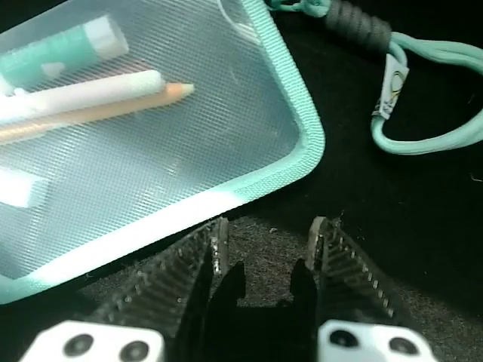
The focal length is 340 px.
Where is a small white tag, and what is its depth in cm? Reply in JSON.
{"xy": [396, 72], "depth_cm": 17.5}
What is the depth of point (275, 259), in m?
0.191
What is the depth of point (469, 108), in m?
0.181
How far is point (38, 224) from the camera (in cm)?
18.9
